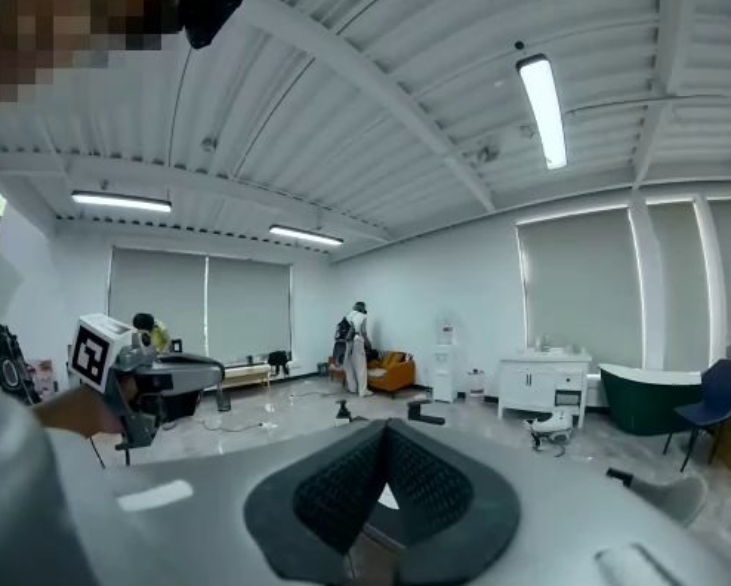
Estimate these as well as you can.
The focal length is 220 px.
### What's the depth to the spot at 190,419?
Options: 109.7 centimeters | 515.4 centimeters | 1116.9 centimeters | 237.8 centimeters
237.8 centimeters

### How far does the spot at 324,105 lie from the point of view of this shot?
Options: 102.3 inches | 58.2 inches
58.2 inches

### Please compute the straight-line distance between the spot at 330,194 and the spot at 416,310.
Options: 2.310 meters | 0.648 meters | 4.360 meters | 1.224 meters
2.310 meters

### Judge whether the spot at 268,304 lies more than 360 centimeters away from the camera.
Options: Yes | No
Yes

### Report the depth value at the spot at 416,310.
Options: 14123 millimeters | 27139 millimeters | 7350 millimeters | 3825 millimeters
3825 millimeters

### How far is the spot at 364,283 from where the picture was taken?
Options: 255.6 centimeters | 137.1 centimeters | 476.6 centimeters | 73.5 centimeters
476.6 centimeters

